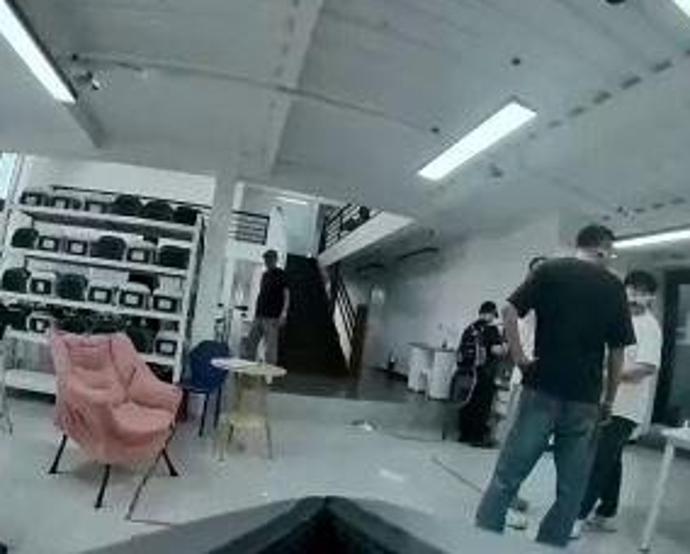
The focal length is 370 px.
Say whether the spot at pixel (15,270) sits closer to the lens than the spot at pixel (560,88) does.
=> no
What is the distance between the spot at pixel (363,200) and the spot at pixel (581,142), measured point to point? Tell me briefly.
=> Estimated: 238 centimetres.
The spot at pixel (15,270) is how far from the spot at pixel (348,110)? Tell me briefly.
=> It's about 335 centimetres.
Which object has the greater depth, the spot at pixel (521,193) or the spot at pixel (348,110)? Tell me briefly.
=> The spot at pixel (521,193), I'd say.
